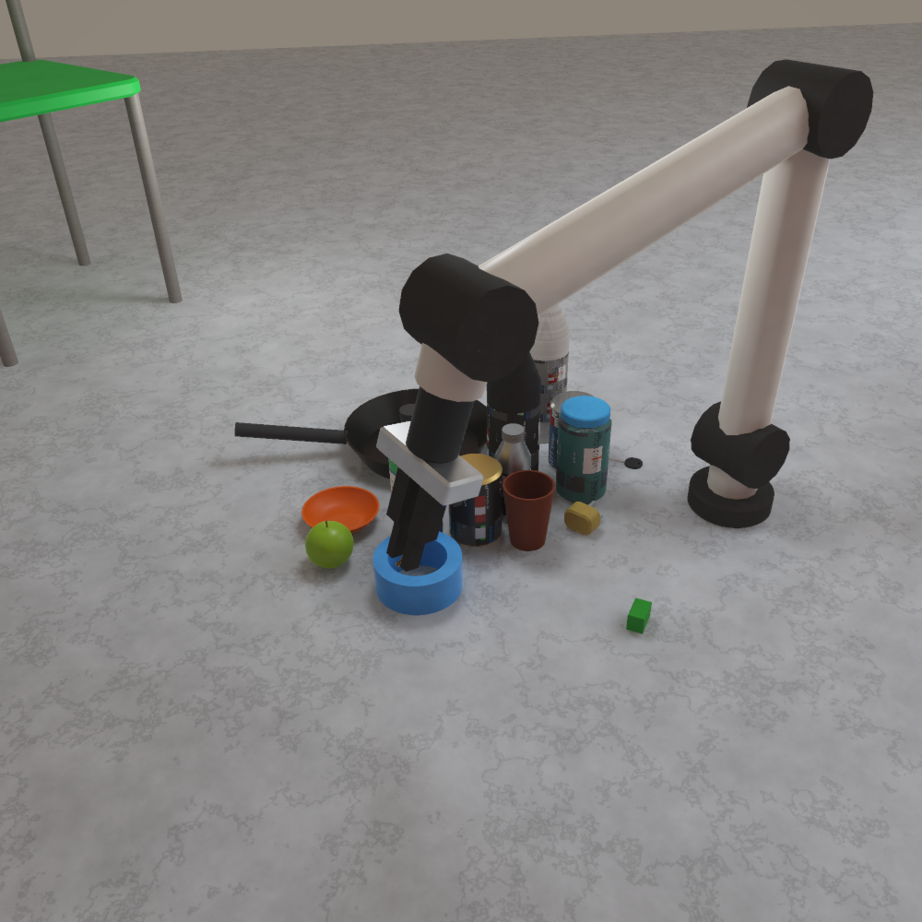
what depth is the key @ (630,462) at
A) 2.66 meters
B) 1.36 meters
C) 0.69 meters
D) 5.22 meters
B) 1.36 meters
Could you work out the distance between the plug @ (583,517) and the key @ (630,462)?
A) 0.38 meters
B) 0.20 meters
B) 0.20 meters
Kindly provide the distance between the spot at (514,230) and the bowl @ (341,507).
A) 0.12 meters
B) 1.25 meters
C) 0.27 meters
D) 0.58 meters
B) 1.25 meters
